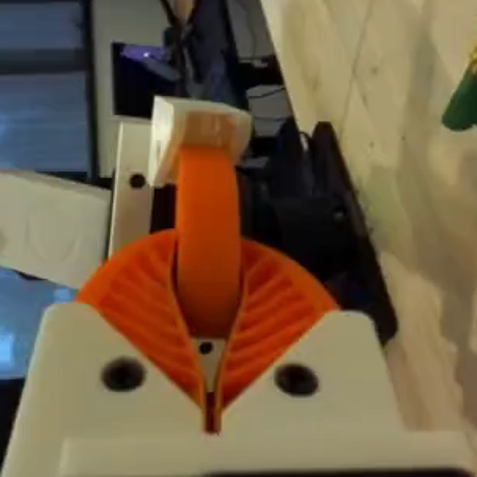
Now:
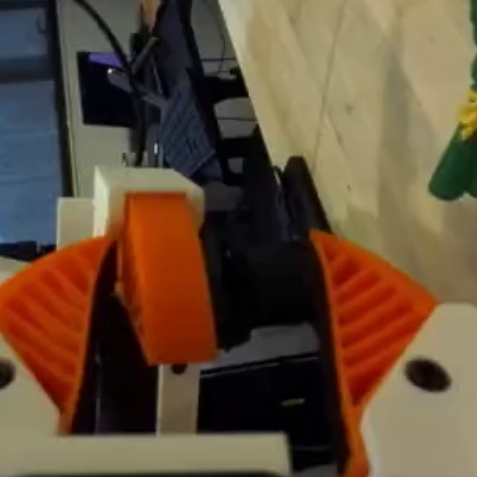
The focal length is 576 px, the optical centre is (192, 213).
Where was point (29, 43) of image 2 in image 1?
[64, 36]
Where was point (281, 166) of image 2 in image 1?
[308, 131]
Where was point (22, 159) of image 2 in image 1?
[52, 147]
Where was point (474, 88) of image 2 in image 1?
out of view
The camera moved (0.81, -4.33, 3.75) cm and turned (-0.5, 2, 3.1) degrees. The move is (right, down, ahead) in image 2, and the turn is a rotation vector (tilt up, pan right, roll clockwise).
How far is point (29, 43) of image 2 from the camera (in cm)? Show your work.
In image 1: (64, 36)
Lens distortion: small
Without the rotation = (64, 36) rotated by (0.5, -2, -3.1) degrees = (33, 37)
Parallax in y = 37 - 43 = -6 px, too small to triangulate
Depth ≈ 250.9 cm
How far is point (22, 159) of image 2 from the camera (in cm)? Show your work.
In image 1: (52, 147)
Lens distortion: small
Without the rotation = (52, 147) rotated by (0.5, -2, -3.1) degrees = (27, 150)
Parallax in y = 150 - 159 = -9 px, too small to triangulate
Depth ≈ 225.9 cm
